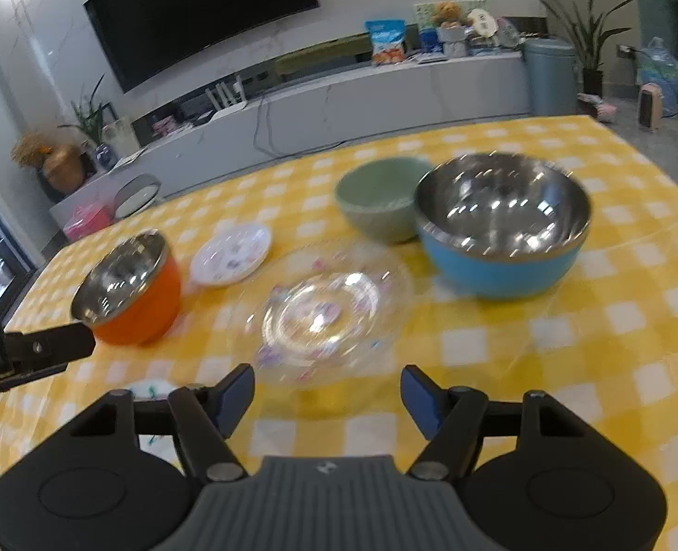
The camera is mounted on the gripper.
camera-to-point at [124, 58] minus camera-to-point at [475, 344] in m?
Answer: ~1.19 metres
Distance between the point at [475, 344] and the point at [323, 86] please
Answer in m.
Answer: ~1.53 metres
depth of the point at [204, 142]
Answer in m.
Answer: ~1.64 metres
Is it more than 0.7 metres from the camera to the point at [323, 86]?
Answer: Yes
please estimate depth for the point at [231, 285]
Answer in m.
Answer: ~0.34 metres
